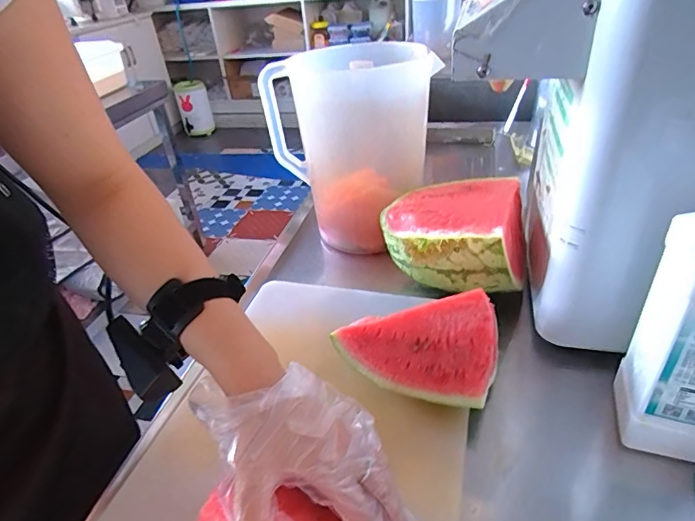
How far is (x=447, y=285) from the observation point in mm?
531

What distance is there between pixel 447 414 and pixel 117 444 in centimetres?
40.7

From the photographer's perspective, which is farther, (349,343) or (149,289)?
(349,343)

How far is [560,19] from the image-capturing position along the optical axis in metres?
0.348

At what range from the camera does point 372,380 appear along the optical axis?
0.454m

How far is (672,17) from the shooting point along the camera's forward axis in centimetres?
33.1

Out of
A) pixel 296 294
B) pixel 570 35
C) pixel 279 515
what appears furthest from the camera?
pixel 296 294

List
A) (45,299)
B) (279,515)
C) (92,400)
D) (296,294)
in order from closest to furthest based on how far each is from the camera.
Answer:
(279,515)
(45,299)
(92,400)
(296,294)

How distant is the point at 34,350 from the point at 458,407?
0.416 meters

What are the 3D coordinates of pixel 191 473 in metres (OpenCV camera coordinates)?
(-0.144, 0.196, 0.418)

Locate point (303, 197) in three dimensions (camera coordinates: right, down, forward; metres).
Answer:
(-0.284, -0.405, 2.912)

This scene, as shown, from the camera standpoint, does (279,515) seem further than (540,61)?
No

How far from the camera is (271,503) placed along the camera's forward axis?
263mm

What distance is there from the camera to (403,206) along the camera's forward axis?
0.613m

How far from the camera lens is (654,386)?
1.175ft

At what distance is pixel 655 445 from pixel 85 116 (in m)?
0.514

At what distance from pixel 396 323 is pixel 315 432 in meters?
0.176

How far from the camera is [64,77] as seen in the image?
0.291 meters

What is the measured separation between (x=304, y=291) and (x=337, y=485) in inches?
14.07

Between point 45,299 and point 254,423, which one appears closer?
point 254,423

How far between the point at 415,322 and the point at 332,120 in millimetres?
301

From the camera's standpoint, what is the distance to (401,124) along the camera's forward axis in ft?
1.898

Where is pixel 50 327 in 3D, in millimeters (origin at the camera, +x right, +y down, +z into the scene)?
(-306, 69, 469)
